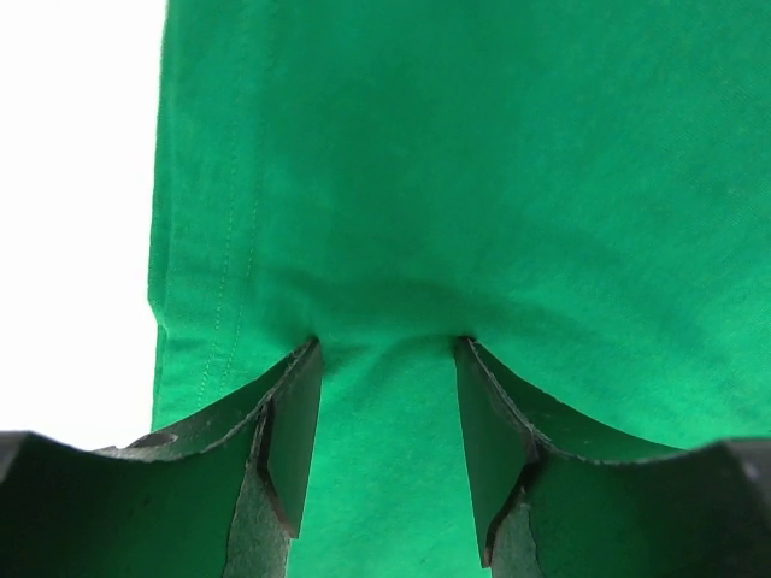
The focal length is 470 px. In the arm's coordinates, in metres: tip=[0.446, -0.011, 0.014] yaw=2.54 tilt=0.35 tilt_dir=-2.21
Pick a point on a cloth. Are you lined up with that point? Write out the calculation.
Cloth: at (394, 177)
Spot straight below the gripper: (386, 349)
Gap right in the picture ~ 0.002 m
Gap up in the picture ~ 0.055 m
Picture right, in the arm's axes = (cos(yaw), sin(yaw)) = (cos(2.54), sin(2.54)) = (-0.824, 0.566)
Picture up, in the arm's axes = (-sin(yaw), cos(yaw)) = (-0.566, -0.824)
Move = gap right * picture right + gap up * picture up = 0.002 * (-0.824, 0.566) + 0.055 * (-0.566, -0.824) = (-0.033, -0.044) m
Goal = tip + move = (0.446, -0.011) + (-0.033, -0.044) = (0.413, -0.055) m
Distance to move = sqrt((-0.033)**2 + (-0.044)**2) = 0.055 m
Lined up (within 0.02 m)? 0.055 >= 0.02, so no
